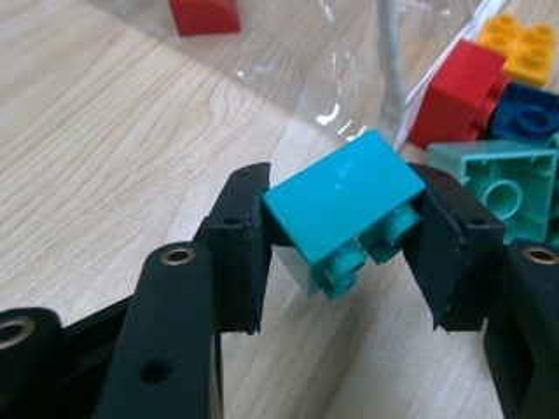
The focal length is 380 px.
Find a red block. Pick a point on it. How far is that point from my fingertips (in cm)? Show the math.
Where the fingertips would meet: pixel (331, 193), depth ~ 10.8 cm
Red block: pixel (467, 84), depth ~ 13.3 cm
Forward = object depth - fingertip depth = 13.3 - 10.8 = 2.5 cm
Right of the fingertips ~ 4.9 cm
Down from the fingertips ~ -4.0 cm
Total distance = sqrt(forward**2 + right**2 + down**2) = sqrt(2.5**2 + 4.9**2 + (-4.0)**2) = 6.8 cm
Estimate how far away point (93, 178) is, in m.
0.149
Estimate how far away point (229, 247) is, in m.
0.078
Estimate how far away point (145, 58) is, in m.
0.185
